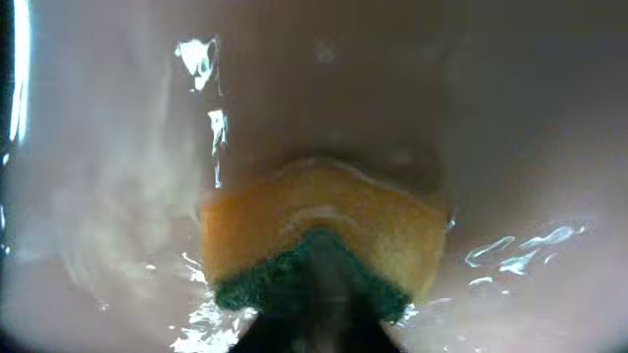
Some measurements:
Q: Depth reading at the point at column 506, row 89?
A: 6.1cm.
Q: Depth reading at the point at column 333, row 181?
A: 7.3cm.
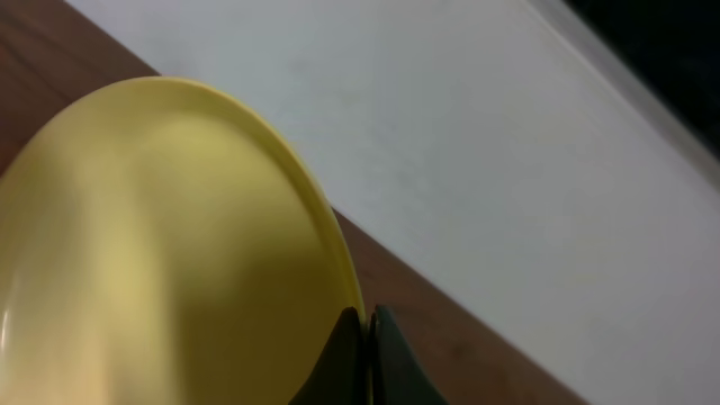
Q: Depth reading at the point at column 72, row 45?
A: 43.9cm.
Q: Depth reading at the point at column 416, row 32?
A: 39.2cm.
